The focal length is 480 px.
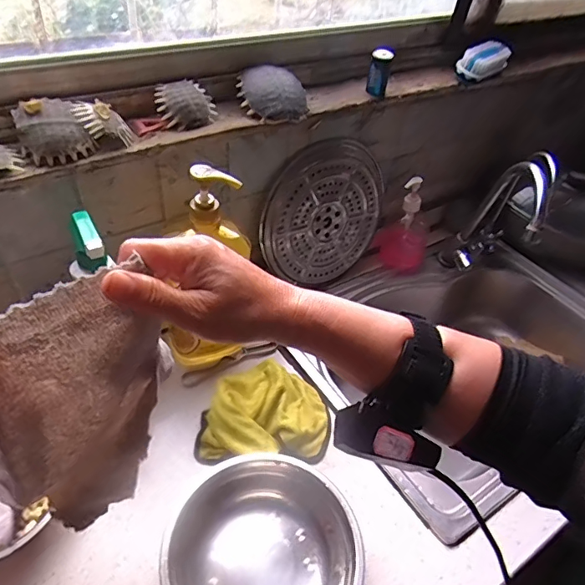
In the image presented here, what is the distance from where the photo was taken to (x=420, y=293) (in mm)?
936

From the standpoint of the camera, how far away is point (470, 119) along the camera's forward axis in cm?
94.0

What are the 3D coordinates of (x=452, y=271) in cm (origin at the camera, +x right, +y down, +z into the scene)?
(32.0, -4.3, 96.1)

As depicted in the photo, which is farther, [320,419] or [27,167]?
[320,419]

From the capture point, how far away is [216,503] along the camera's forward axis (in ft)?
1.773

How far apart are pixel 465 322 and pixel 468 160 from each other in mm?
347

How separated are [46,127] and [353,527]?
1.810 ft

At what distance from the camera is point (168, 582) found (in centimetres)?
46.8

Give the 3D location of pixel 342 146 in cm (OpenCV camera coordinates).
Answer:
(7.9, -23.1, 76.3)

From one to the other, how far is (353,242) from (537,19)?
619 mm

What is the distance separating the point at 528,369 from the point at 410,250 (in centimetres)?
61.3

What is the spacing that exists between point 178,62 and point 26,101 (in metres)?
0.192

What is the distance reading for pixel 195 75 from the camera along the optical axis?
0.651m

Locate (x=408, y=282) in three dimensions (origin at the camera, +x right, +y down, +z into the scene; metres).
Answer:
(0.222, -0.018, 0.924)

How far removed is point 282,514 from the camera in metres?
0.580

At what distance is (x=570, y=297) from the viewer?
3.135 ft

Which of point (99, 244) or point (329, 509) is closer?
point (99, 244)

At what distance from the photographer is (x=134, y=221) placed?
630 millimetres

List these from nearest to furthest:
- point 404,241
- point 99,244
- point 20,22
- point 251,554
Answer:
point 99,244 → point 251,554 → point 20,22 → point 404,241

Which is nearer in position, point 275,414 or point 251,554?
point 251,554

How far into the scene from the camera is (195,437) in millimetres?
644

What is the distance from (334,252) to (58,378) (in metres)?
0.624

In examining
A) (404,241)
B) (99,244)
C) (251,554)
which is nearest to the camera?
(99,244)
